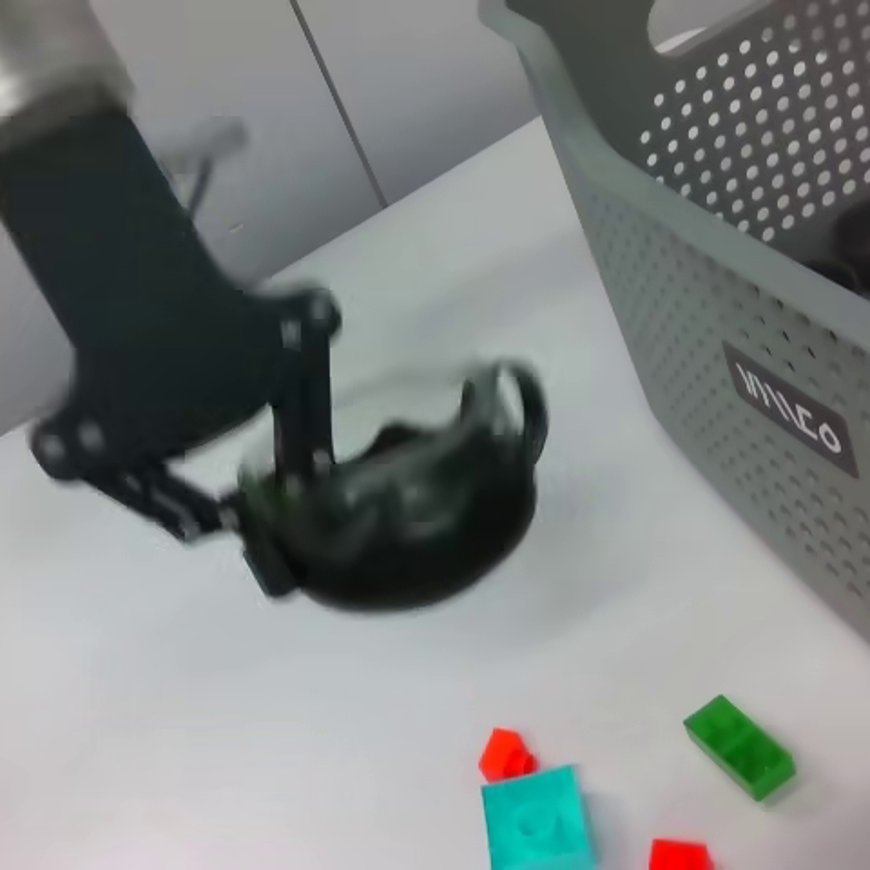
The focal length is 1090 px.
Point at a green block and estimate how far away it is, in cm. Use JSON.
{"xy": [733, 742], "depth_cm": 34.0}
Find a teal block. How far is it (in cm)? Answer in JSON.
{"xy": [537, 820], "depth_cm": 35.1}
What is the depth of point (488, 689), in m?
0.41
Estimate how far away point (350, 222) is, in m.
0.80
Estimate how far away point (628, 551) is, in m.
0.42
